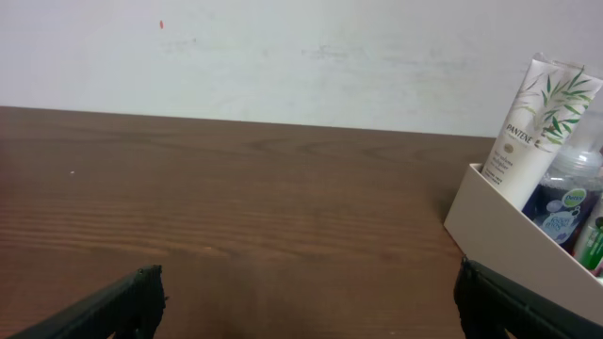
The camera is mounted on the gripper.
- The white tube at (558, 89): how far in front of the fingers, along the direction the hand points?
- approximately 19.1 cm
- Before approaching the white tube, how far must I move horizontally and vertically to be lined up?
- right 21.6 cm; up 2.0 cm
